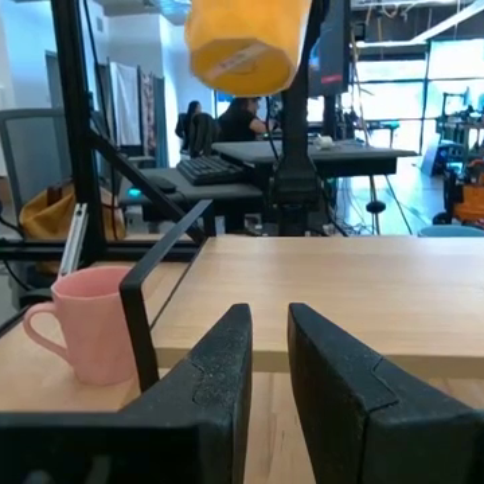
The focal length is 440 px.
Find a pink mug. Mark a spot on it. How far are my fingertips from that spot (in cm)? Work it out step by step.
Where the fingertips would meet: pixel (277, 318), depth ≈ 10.9 cm
Pink mug: pixel (84, 307), depth ≈ 40.6 cm
Forward = object depth − fingertip depth = 40.6 − 10.9 = 29.7 cm
Right of the fingertips ≈ -15.0 cm
Down from the fingertips ≈ 4.0 cm
Distance = √(forward² + right² + down²) = √(29.7² + (-15.0)² + 4.0²) = 33.5 cm
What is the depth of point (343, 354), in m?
0.078
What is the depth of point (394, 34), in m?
4.152
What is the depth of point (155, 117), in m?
5.074
